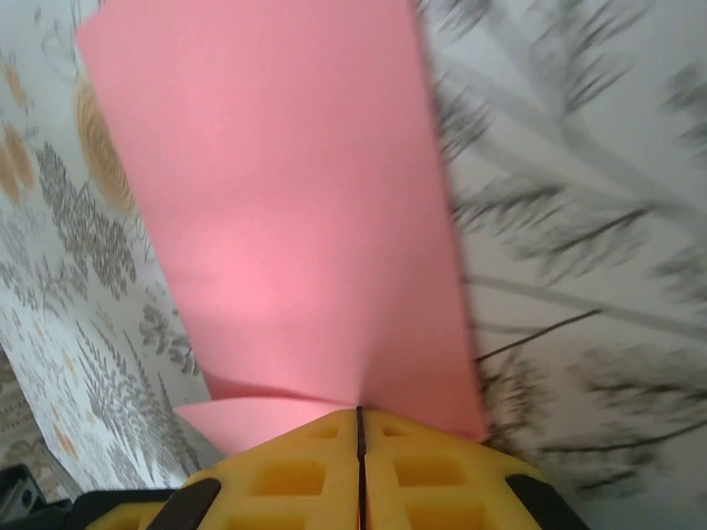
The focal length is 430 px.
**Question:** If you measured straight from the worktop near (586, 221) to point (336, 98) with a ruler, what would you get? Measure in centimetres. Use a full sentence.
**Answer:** The distance of the worktop near (586, 221) from point (336, 98) is about 4.2 centimetres.

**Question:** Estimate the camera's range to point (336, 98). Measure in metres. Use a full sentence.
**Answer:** Measured from the camera, point (336, 98) is 0.070 metres away.

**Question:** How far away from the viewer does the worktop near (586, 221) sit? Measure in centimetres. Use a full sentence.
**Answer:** The worktop near (586, 221) has a depth from the camera of 5.2 centimetres.

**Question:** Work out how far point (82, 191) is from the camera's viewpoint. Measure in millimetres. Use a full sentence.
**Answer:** Point (82, 191) lies at roughly 162 millimetres from the camera.

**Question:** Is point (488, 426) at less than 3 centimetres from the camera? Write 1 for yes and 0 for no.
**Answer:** 0

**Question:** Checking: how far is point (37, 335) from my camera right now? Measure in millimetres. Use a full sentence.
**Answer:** The distance between the lens and point (37, 335) is 332 millimetres.

